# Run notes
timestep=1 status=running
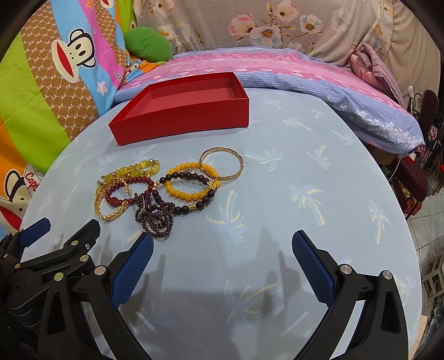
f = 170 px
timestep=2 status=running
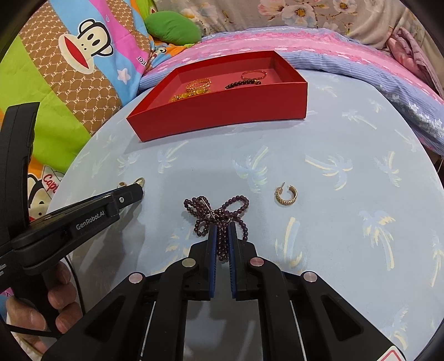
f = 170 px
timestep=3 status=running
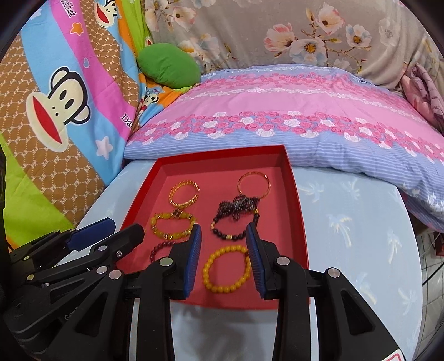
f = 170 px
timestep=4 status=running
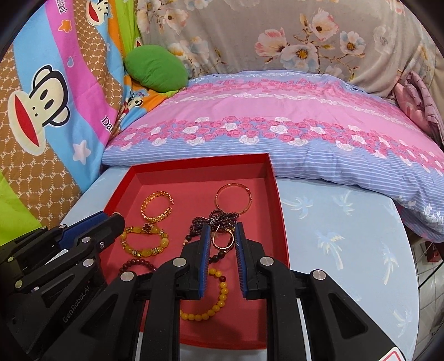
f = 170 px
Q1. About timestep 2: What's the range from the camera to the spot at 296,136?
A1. roughly 6.9 in

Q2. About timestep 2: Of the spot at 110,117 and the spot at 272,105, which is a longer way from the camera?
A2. the spot at 110,117

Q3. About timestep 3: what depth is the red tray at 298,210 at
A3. roughly 7.2 in

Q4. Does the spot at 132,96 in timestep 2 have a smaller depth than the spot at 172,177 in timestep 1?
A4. no

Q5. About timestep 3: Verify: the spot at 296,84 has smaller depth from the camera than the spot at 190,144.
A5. no

